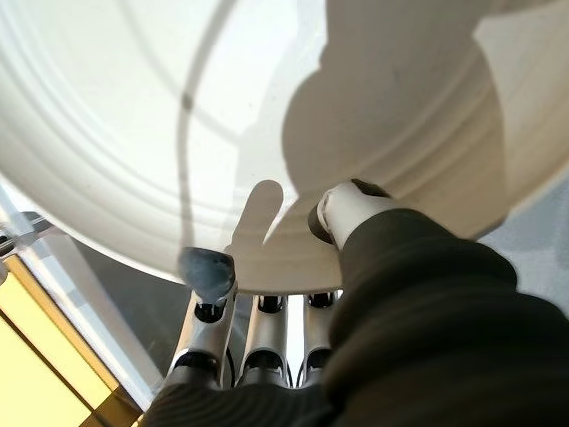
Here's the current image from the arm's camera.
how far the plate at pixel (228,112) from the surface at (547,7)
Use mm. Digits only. 112
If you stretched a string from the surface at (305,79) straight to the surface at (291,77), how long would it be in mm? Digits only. 6
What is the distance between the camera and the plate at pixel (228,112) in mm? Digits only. 128
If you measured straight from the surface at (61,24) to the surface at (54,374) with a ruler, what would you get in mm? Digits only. 690
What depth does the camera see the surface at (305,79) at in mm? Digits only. 122
